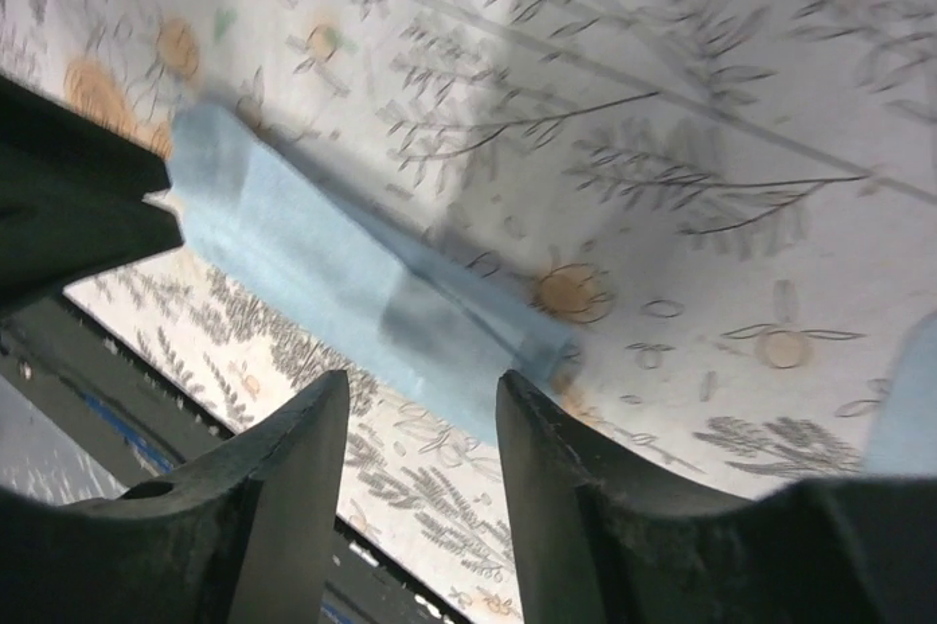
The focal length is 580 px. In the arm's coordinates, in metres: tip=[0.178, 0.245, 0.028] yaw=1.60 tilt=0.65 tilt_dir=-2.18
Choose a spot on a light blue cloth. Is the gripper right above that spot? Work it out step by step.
Light blue cloth: pixel (395, 307)
Where the gripper would land: (460, 341)
Gap right in the image ≈ -0.022 m
Gap up in the image ≈ 0.006 m
Image right, in the arm's axes = (cos(yaw), sin(yaw)) = (cos(1.60), sin(1.60)) = (-0.029, 1.000)
Image up, in the arm's axes = (-sin(yaw), cos(yaw)) = (-1.000, -0.029)
Move = gap right · image right + gap up · image up = -0.022 · (-0.029, 1.000) + 0.006 · (-1.000, -0.029) = (-0.005, -0.022) m
Goal = tip + move = (0.178, 0.245) + (-0.005, -0.022) = (0.173, 0.223) m
Distance to move = √((-0.005)² + (-0.022)²) = 0.023 m
Lined up (within 0.02 m)? 0.023 ≥ 0.02, so no
